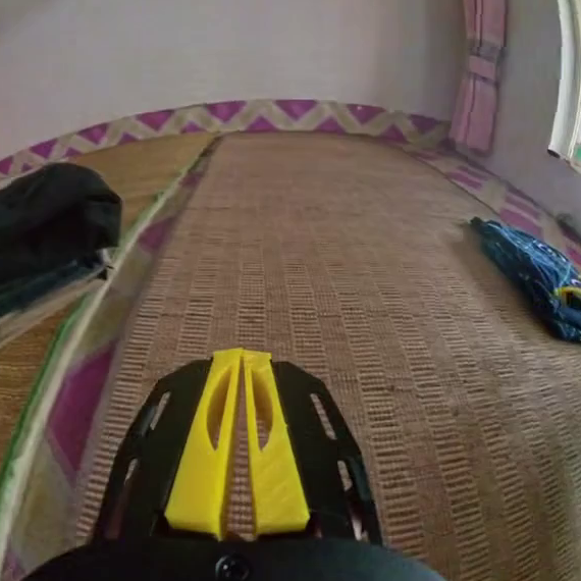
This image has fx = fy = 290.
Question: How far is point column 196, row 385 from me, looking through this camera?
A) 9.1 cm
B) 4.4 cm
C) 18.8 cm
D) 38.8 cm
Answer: A

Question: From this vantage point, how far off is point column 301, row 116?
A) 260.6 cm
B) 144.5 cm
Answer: B

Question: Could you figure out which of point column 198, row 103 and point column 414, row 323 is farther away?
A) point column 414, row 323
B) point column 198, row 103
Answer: B

